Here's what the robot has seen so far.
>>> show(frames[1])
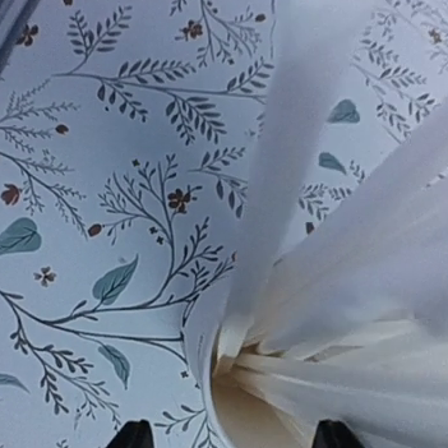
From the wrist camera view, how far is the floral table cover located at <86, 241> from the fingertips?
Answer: 16.5 cm.
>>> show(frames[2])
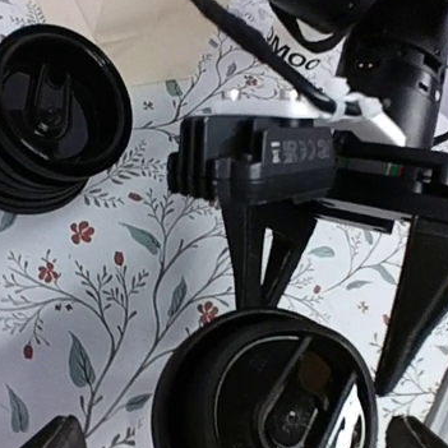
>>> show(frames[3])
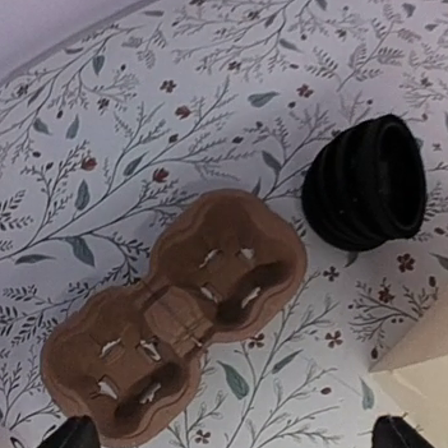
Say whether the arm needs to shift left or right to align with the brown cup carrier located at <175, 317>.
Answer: Left.
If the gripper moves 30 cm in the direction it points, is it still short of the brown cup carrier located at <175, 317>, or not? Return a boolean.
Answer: False
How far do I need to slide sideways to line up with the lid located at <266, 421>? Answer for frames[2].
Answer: 1.0 cm right.
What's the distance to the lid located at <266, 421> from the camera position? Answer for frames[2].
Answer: 13.0 cm.
